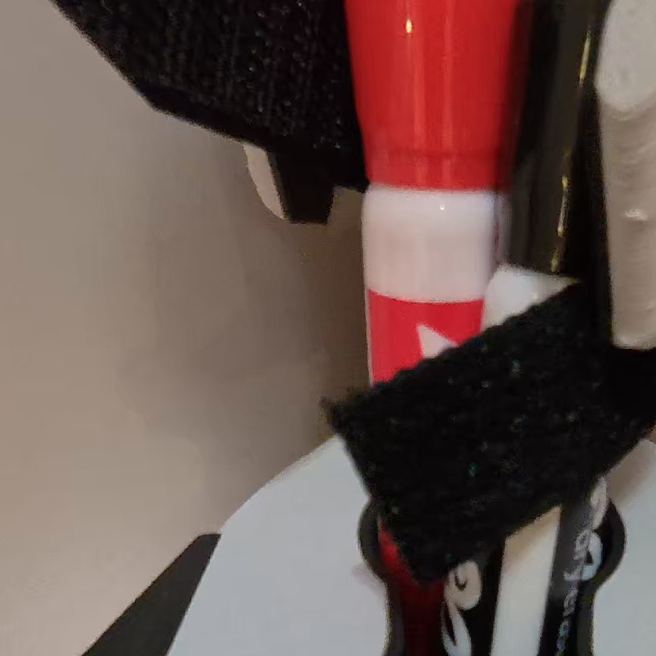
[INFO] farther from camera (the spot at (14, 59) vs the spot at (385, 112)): spot at (14, 59)
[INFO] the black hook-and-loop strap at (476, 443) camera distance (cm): 5.7
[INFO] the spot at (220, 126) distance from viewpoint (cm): 7.9
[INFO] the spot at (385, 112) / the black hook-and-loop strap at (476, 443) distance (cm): 3.6
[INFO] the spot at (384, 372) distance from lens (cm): 8.2
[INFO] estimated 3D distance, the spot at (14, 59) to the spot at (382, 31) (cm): 8.4
